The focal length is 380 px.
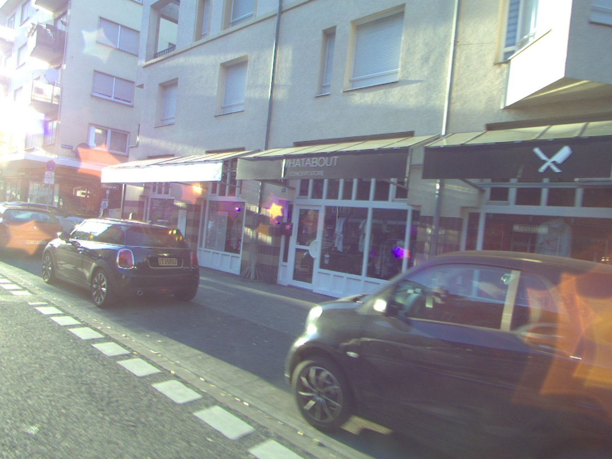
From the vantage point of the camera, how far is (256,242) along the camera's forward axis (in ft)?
34.7

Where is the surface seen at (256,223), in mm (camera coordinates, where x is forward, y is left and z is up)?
(10714, 1389, 155)

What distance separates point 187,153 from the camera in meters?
13.5

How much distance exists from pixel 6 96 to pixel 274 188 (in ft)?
106

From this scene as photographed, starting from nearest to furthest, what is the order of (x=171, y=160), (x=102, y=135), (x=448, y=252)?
1. (x=448, y=252)
2. (x=171, y=160)
3. (x=102, y=135)

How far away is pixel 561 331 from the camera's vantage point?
6.92ft

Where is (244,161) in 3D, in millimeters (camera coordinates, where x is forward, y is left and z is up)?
(11377, 1815, 1944)

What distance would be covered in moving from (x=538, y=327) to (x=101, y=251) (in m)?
6.65

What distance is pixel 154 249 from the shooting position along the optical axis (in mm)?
7638

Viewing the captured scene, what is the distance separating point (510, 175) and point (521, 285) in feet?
11.9

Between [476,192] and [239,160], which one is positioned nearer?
[476,192]

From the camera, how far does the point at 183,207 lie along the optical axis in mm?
13390

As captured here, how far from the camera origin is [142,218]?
51.2 feet

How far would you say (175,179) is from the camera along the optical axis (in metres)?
11.4

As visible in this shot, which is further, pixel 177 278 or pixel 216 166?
pixel 216 166

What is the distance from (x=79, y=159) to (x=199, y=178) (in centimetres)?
1594

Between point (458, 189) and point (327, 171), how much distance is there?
257 cm

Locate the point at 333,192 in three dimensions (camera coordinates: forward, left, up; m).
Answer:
(11.73, -0.86, 1.09)

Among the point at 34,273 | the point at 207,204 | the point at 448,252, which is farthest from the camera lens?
the point at 207,204

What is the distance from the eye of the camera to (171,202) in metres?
14.4

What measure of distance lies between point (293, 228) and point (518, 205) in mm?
5392

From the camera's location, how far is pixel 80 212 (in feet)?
82.7

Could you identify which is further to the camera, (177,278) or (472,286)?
(177,278)
